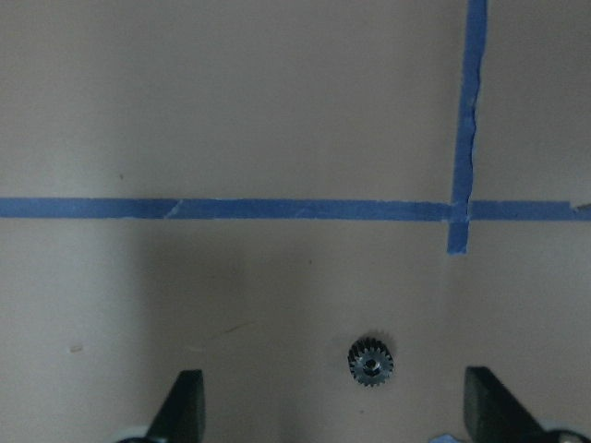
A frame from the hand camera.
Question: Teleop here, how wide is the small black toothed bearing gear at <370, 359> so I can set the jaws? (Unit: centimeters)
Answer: Around 2.2 cm.

